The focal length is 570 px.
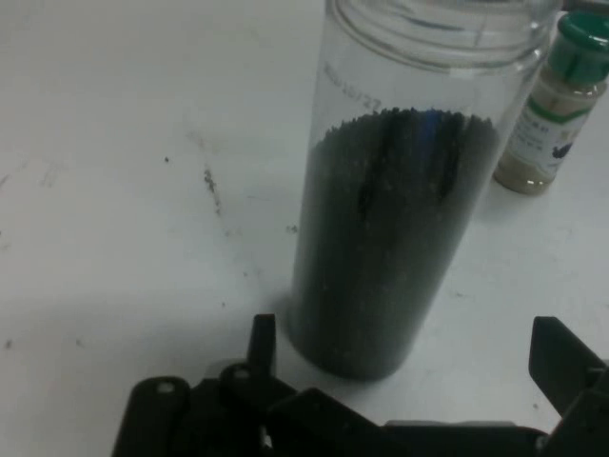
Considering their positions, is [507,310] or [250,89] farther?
[250,89]

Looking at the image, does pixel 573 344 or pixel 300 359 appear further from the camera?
pixel 300 359

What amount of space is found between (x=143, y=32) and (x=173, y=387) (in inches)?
15.29

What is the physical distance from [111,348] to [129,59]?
0.791ft

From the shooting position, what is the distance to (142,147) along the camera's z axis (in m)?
0.360

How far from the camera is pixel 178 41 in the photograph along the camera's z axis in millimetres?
445

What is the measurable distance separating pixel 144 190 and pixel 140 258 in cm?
5.1

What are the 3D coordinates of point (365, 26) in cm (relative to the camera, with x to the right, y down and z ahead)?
(1.6, -5.3, 15.1)

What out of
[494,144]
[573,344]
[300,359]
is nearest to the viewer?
[573,344]

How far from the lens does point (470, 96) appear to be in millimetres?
155

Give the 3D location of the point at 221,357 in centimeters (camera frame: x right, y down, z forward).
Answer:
(-3.9, 6.0, 26.7)

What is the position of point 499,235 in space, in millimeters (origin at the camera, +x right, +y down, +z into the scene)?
(114, 4, 338)

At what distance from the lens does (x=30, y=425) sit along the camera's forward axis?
0.238 metres

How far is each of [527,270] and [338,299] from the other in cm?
14.8

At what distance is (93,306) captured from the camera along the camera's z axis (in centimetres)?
27.9

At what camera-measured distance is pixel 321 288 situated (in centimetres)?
22.6

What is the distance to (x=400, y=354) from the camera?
26.1 centimetres

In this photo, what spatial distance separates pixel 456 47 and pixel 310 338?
150 millimetres

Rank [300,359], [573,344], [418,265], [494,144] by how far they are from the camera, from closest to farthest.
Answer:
[573,344]
[494,144]
[418,265]
[300,359]

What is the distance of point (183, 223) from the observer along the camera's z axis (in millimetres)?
320

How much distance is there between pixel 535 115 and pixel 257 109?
17.8cm

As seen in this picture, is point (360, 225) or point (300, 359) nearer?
point (360, 225)

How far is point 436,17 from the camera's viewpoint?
0.472 ft
